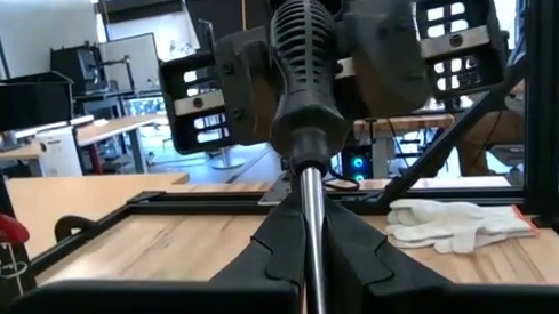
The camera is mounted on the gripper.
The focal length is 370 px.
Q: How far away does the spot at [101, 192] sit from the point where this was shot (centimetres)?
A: 100.0 centimetres
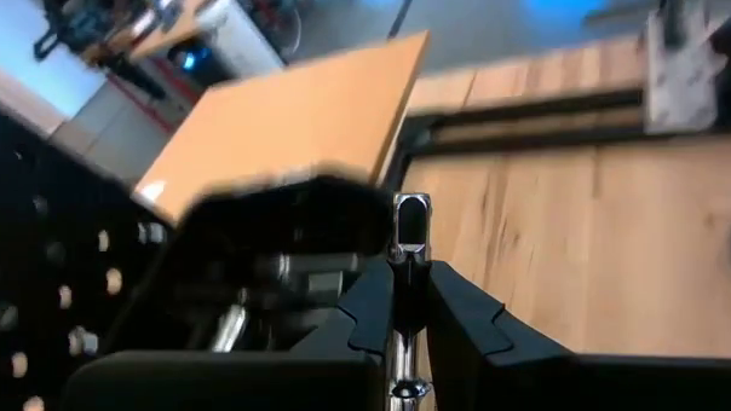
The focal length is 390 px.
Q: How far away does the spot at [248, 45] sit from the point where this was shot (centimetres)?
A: 144.0 centimetres
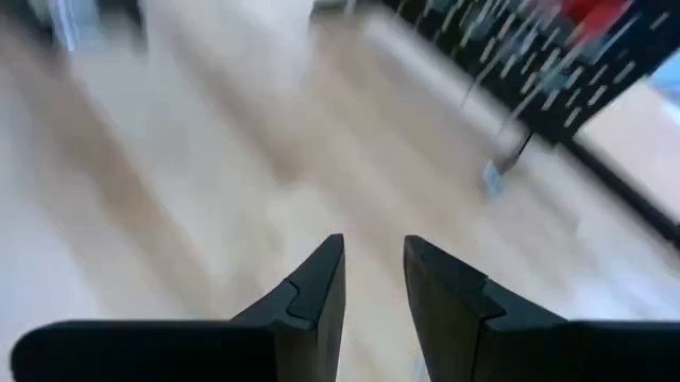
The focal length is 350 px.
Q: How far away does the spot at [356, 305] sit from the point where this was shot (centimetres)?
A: 19.2 centimetres
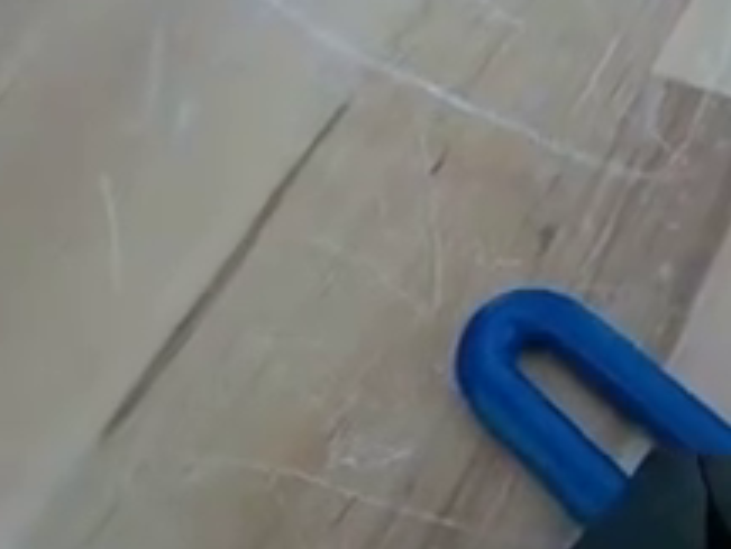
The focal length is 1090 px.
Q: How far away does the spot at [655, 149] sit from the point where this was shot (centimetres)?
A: 14.2 centimetres
